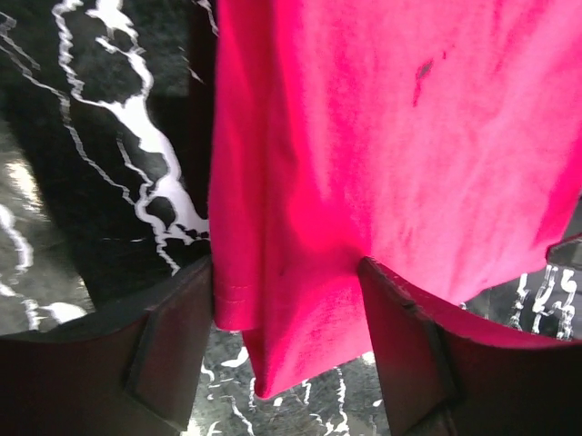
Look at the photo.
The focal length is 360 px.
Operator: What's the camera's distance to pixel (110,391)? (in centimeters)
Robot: about 6.6 centimeters
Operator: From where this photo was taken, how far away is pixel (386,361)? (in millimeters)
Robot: about 112 millimeters
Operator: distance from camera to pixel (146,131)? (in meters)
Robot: about 0.122 meters
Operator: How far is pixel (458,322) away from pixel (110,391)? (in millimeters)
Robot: about 76 millimeters
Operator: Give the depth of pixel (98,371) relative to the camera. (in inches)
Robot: about 2.4 inches
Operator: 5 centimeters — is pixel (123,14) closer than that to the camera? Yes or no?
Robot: no
